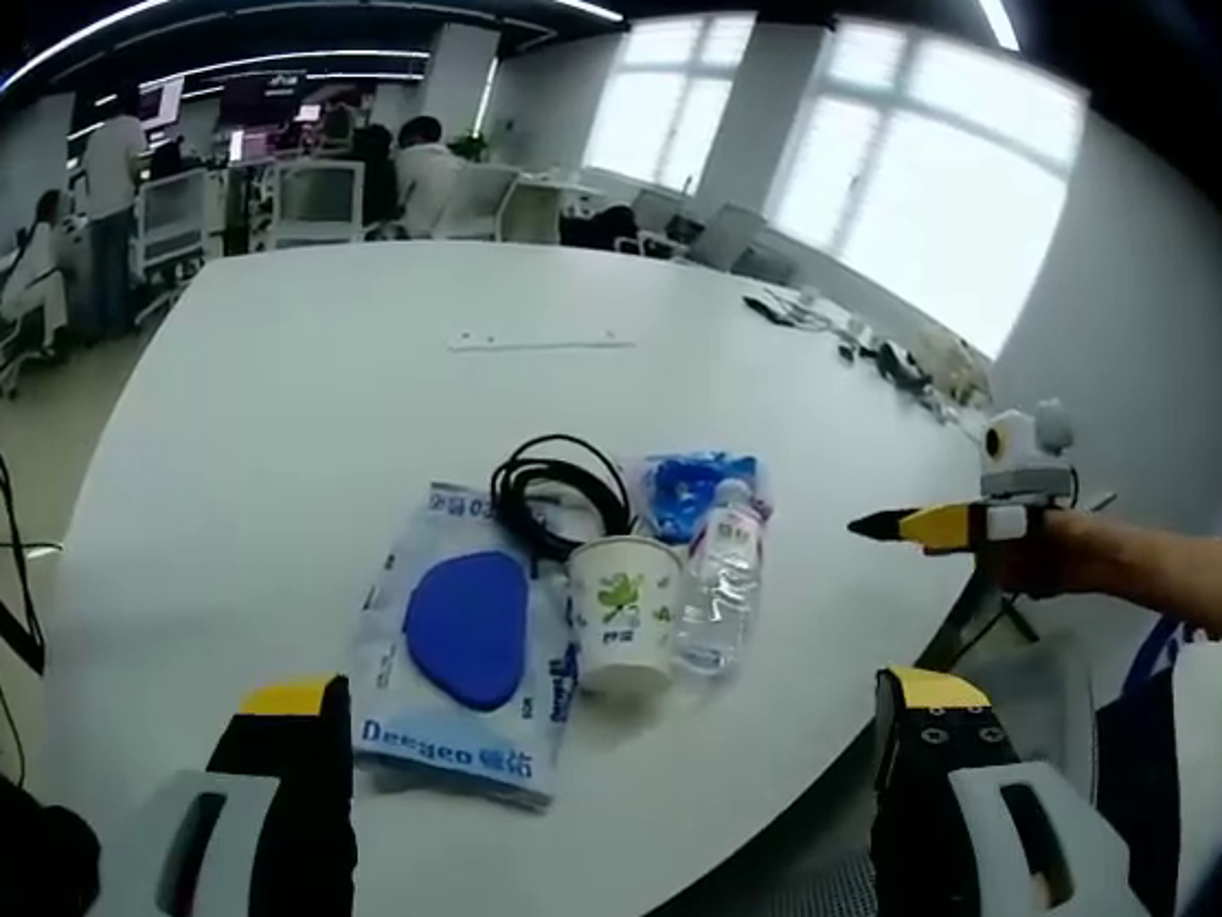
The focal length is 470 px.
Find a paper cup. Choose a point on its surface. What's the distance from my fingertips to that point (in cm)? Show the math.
Where the fingertips would meet: pixel (590, 662), depth ≈ 12.4 cm
Paper cup: pixel (626, 610), depth ≈ 24.9 cm
Ahead = object depth - fingertip depth = 24.9 - 12.4 = 12.5 cm
Right of the fingertips ≈ 1.7 cm
Down from the fingertips ≈ 2.0 cm
Straight-line distance = √(ahead² + right² + down²) = √(12.5² + 1.7² + 2.0²) = 12.8 cm
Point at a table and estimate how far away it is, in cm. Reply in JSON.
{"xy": [290, 402], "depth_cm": 38.9}
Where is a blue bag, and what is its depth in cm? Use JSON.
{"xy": [685, 485], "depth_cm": 40.6}
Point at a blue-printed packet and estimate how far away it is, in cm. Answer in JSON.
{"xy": [468, 643], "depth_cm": 25.3}
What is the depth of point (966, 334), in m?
1.770
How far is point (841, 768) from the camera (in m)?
0.264
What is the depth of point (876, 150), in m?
1.791
